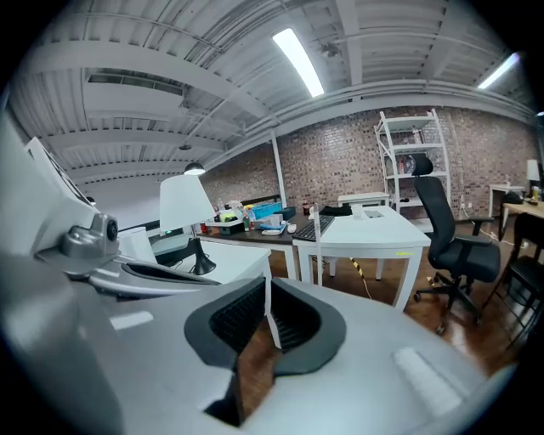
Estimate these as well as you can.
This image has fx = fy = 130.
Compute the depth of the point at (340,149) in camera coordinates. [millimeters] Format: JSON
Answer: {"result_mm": 2198}
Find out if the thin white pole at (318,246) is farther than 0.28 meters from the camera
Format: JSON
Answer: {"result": true}
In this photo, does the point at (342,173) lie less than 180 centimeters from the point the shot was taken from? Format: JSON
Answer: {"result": false}
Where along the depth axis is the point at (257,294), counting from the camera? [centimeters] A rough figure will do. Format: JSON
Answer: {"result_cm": 9}
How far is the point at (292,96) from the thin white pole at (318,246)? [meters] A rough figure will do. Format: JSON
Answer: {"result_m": 2.98}
